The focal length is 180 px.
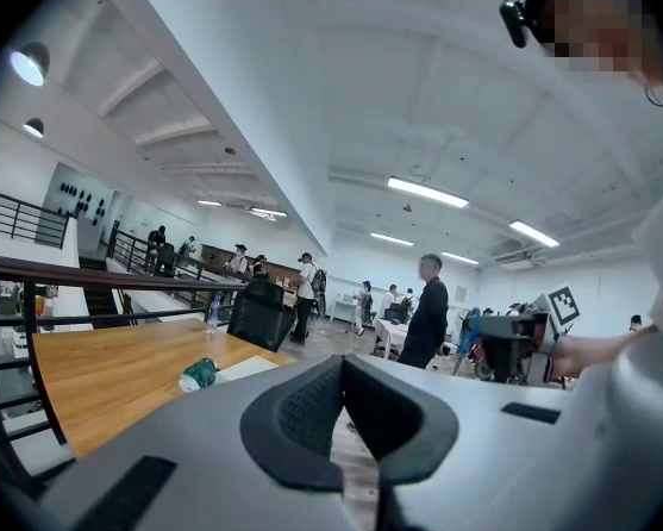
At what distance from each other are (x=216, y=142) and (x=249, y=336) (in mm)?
4165

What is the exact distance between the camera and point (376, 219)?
5500 millimetres

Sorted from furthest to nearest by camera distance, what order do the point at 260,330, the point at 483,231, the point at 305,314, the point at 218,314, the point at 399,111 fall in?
the point at 483,231 → the point at 305,314 → the point at 399,111 → the point at 260,330 → the point at 218,314

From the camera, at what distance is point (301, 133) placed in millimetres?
2067

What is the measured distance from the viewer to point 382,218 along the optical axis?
5.245 m

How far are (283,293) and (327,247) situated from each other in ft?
14.440

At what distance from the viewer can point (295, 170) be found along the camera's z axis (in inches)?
89.77

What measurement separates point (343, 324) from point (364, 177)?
14.183ft

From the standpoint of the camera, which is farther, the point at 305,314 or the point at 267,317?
the point at 305,314

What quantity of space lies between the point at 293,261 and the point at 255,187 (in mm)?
2473

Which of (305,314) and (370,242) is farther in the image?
(370,242)

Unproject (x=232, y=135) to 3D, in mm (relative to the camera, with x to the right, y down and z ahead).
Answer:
(-794, -1035, 1164)

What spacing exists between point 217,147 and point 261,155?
310.5 cm

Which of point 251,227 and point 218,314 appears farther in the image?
point 251,227

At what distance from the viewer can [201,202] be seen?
5561 millimetres

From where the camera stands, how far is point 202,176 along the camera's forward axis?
4.581 metres

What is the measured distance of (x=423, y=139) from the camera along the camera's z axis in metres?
2.274

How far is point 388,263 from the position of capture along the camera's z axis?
226.88 inches

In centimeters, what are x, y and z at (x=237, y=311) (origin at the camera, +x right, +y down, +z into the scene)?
(-73.4, 35.2, 129.7)

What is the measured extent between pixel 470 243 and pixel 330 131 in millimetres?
5431

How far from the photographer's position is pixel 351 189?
4.106m

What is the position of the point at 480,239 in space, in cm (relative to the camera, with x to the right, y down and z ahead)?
(458.2, -83.2, 451.7)

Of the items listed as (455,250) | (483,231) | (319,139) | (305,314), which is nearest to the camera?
(319,139)
